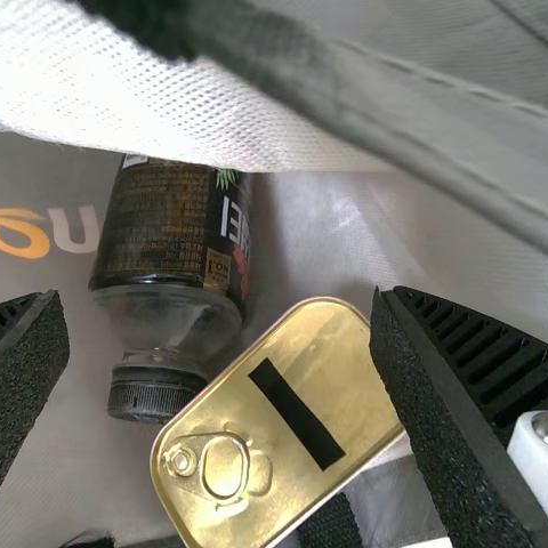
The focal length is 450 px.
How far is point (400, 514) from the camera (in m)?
0.194
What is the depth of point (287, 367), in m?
0.176
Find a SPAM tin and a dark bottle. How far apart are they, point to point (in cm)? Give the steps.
SPAM tin: at (301, 400), depth: about 17.0 cm
Dark bottle: at (170, 263), depth: about 17.9 cm
Gap in the image plane: about 7.3 cm
Depth gap = 17.9 - 17.0 = 0.9 cm
Distance = sqrt(gap in the image plane^2 + depth gap^2) = sqrt(7.3^2 + 0.9^2) = 7.4 cm
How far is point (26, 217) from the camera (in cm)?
24.3
